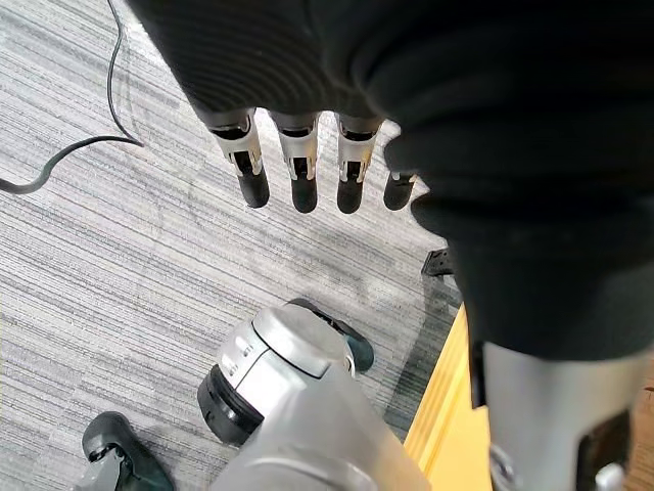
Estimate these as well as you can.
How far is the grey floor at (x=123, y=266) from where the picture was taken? 20.2 inches
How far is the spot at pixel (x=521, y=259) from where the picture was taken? 1.9 inches
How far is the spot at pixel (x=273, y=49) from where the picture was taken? 2.6 inches
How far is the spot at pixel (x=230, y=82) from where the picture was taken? 3.1 inches
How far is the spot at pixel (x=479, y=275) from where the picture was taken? 2.2 inches
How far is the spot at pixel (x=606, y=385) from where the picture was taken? 2.0 inches
